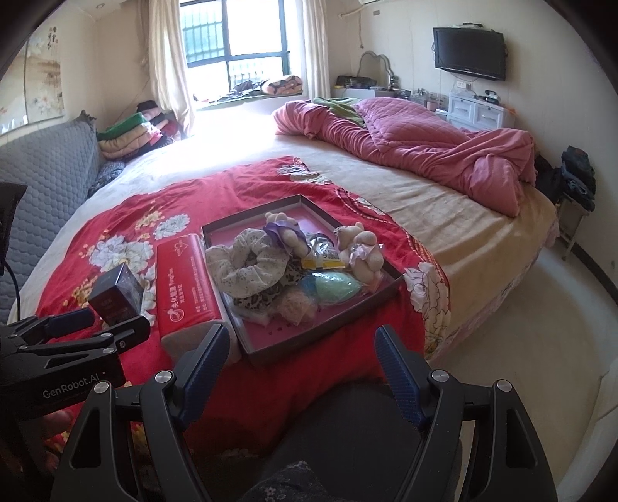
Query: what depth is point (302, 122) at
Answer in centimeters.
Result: About 102 cm
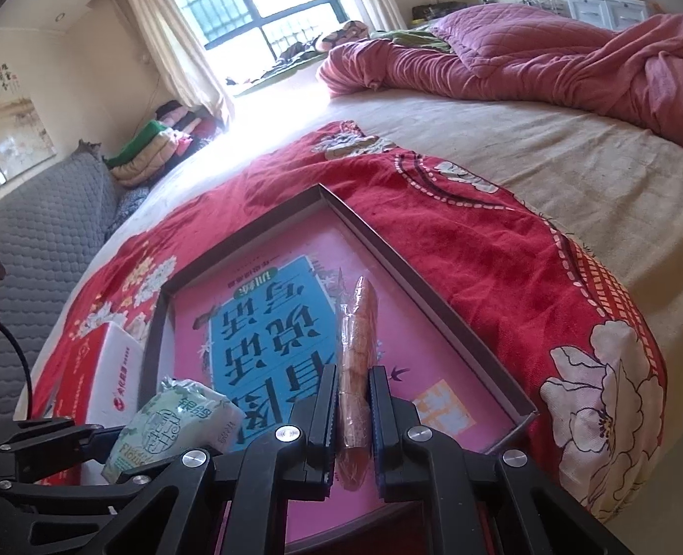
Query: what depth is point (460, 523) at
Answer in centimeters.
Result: About 4 cm
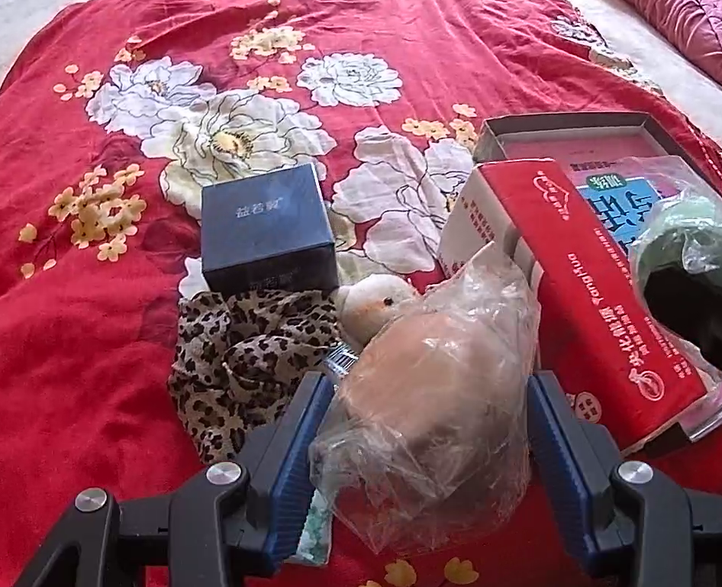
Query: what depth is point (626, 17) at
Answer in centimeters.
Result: About 69 cm
